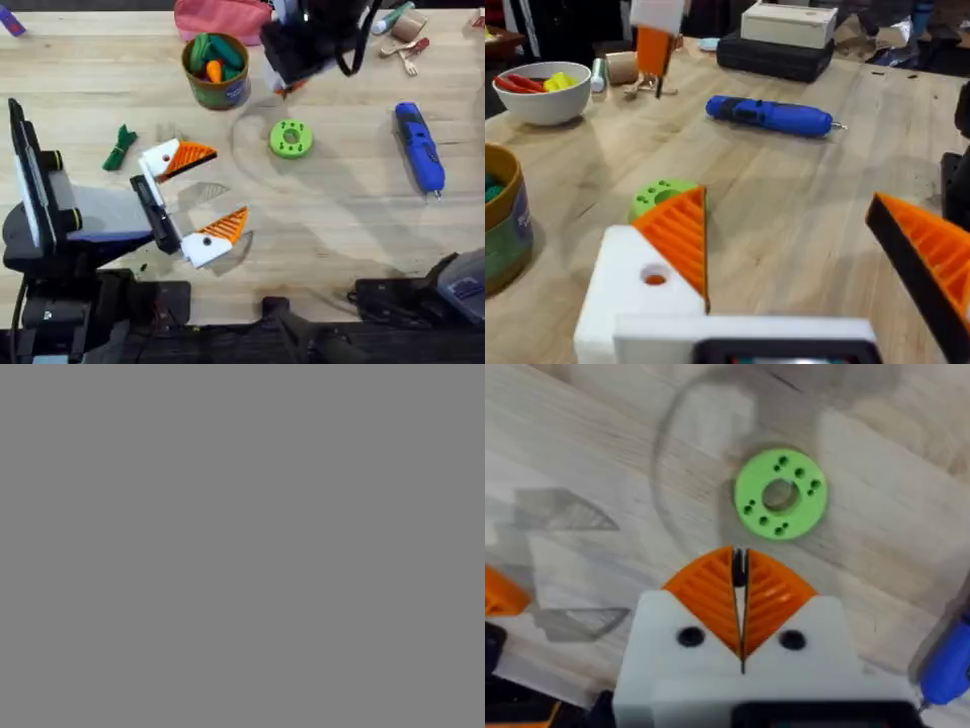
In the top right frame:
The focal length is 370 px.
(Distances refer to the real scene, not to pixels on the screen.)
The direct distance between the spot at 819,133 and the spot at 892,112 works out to 0.194 m.
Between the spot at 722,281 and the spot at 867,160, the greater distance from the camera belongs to the spot at 867,160.
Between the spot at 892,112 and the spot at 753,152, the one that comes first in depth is the spot at 753,152.
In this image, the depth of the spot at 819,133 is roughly 0.580 m.
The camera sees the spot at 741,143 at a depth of 0.572 m.
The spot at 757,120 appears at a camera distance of 0.600 m.
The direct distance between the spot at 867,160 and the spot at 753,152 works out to 0.164 m.
